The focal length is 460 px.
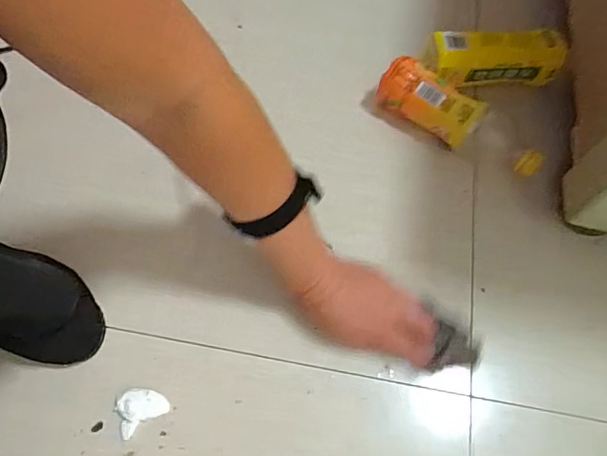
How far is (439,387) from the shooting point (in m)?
0.443

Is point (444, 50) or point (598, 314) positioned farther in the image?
point (444, 50)

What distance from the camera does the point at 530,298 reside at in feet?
1.614

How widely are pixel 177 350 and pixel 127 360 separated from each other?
0.158 feet

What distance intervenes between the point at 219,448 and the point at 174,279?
0.175 metres

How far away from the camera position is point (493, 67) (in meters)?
0.569

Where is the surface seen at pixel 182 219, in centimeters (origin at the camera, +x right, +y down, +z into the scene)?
(-13.8, -1.0, 52.3)

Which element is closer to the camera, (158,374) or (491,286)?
(158,374)

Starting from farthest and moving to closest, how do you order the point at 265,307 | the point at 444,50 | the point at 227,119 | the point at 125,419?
1. the point at 444,50
2. the point at 265,307
3. the point at 125,419
4. the point at 227,119

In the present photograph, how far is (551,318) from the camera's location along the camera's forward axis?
1.582ft

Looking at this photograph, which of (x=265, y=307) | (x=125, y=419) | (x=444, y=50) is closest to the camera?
(x=125, y=419)

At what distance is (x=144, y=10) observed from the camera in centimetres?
21.9

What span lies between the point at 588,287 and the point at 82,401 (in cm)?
52.9

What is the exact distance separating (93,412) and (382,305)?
0.939 feet

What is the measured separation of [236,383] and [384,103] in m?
0.372

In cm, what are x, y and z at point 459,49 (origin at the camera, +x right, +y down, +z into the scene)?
(19.1, -21.8, 55.9)

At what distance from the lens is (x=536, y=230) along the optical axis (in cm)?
52.0

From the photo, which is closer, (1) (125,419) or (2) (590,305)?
(1) (125,419)

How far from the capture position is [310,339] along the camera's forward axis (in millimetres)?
463

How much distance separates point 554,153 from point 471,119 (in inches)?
4.63

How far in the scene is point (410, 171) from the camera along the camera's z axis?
1.803 ft

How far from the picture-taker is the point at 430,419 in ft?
1.423

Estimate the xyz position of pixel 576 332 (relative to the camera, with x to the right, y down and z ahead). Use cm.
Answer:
(28.5, 10.9, 47.6)
